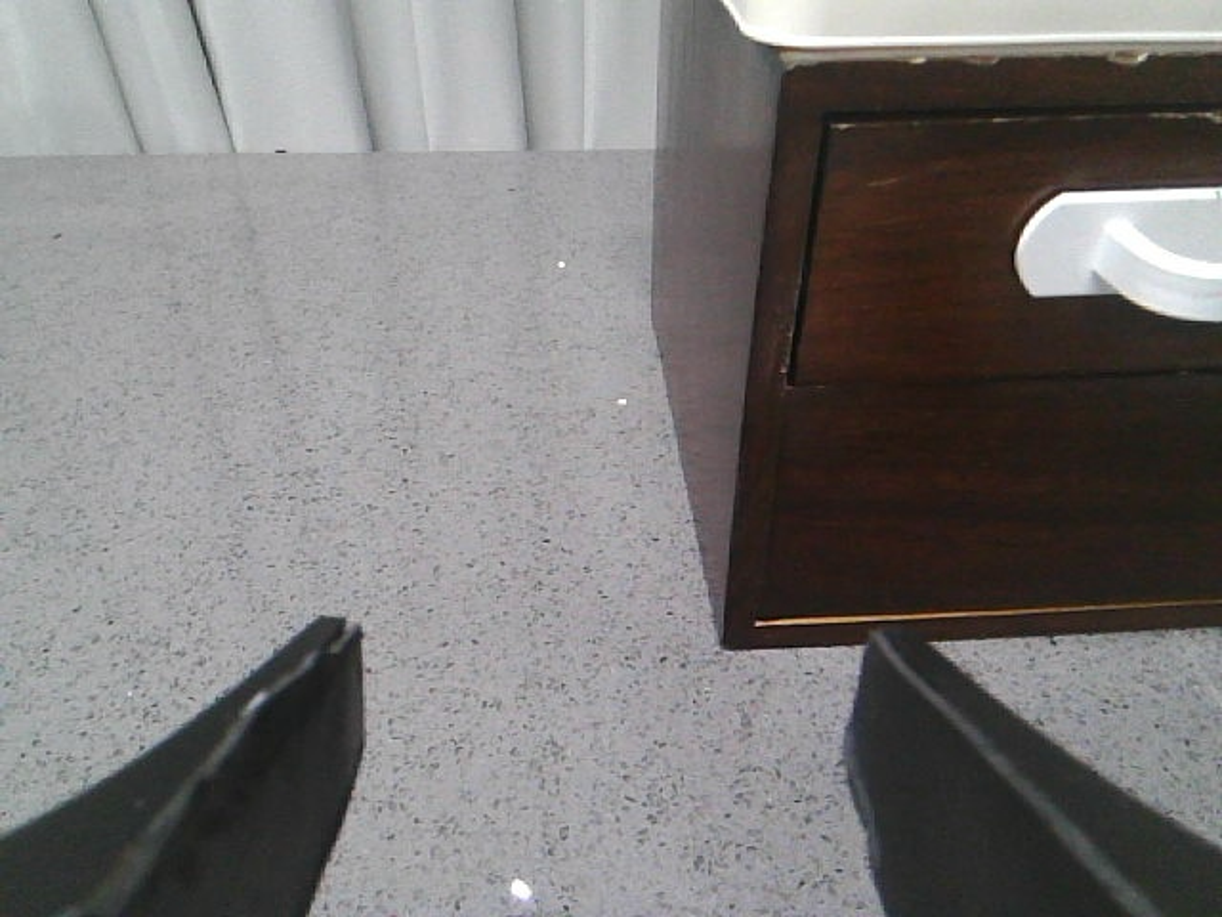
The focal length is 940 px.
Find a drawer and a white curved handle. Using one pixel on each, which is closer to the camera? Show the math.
Drawer: at (913, 295), depth ≈ 26.4 cm
White curved handle: at (1173, 285), depth ≈ 23.4 cm
Compare the depths: 23.4 < 26.4
Closer to the camera: white curved handle
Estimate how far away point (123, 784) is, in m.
0.08
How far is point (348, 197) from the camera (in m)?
0.68
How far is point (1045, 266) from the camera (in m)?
0.26
